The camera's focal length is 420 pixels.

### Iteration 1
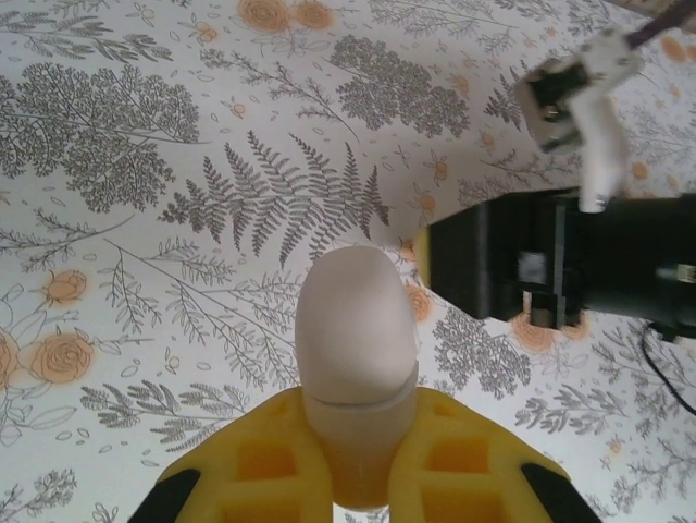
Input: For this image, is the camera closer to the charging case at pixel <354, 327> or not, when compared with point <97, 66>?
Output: yes
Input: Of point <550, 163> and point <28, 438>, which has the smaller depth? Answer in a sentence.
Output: I'd say point <28, 438>.
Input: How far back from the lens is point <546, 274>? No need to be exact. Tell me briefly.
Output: 18 cm or so.

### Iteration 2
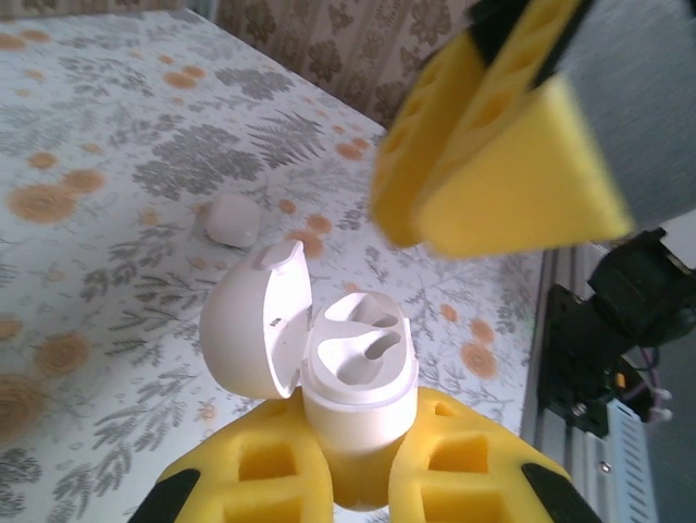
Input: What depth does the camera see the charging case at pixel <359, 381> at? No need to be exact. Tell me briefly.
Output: 7 cm.
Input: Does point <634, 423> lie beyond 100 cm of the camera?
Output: no
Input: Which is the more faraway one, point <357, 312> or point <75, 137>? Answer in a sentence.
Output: I think point <75, 137>.
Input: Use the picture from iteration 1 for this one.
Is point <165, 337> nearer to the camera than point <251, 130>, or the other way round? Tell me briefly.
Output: Point <165, 337>.

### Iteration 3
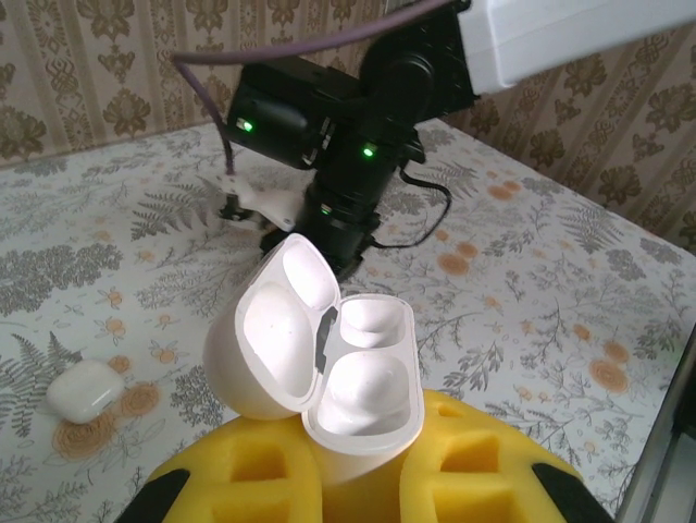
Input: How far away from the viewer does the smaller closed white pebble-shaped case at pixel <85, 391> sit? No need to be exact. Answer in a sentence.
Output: It's roughly 32 cm from the lens.
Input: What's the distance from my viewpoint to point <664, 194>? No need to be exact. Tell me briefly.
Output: Roughly 69 cm.
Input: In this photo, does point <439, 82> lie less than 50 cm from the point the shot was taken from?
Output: yes

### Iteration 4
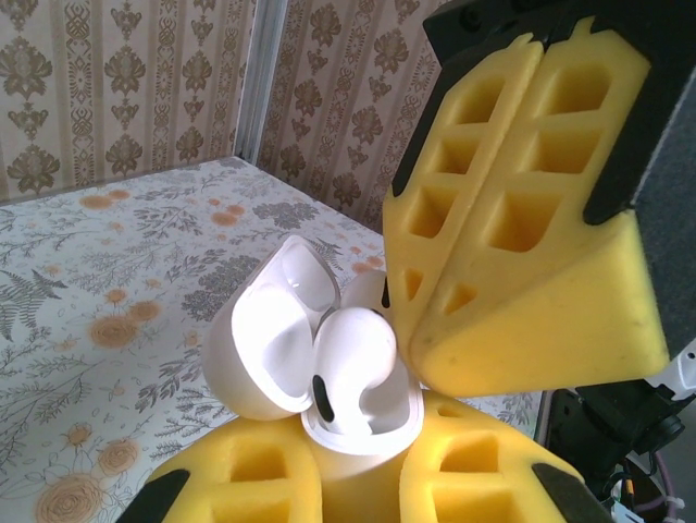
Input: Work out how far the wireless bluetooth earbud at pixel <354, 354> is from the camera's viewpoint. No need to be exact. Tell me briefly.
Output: 7 cm from the camera.
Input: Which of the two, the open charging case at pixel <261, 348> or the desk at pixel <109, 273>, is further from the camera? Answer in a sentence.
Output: I think the desk.
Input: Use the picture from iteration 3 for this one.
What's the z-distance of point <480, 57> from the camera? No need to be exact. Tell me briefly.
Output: Depth: 24 cm.
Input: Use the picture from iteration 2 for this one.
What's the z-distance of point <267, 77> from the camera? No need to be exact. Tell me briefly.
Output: Close to 65 cm.
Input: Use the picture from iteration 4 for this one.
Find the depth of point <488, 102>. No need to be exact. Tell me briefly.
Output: 9 cm.
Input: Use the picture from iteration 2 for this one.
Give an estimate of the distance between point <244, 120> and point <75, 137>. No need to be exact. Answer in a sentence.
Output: My estimate is 20 cm.
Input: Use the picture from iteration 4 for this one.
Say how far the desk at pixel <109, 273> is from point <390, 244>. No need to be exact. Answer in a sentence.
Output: They're about 51 cm apart.
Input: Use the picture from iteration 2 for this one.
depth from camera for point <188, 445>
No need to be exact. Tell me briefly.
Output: Close to 26 cm.
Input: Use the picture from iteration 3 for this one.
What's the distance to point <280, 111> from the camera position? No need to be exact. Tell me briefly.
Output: 29 cm from the camera.
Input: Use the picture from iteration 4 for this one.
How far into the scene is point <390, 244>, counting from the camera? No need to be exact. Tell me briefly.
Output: 9 cm from the camera.
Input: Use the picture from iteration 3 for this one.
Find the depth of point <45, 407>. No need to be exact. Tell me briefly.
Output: Depth: 32 cm.
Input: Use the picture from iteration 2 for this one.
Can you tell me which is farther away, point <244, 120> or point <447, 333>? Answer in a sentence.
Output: Point <244, 120> is further.
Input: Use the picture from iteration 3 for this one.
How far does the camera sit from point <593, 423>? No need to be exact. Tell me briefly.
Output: Estimated at 39 cm.
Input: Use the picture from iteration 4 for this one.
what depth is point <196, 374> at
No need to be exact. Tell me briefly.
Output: Depth: 43 cm.
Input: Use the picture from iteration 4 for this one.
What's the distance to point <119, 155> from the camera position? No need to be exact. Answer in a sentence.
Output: Its depth is about 70 cm.
